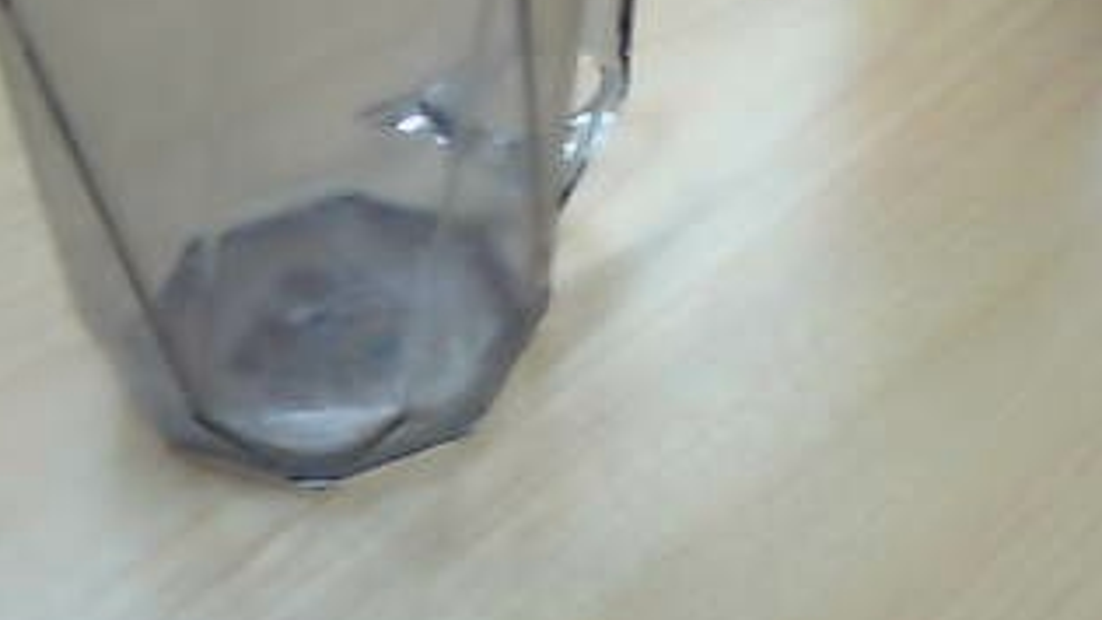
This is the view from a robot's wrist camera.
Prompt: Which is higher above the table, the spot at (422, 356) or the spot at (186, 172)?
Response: the spot at (186, 172)

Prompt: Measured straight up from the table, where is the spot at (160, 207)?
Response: 2 inches

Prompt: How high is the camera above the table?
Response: 8 inches

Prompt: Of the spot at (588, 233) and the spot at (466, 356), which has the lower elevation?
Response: the spot at (588, 233)

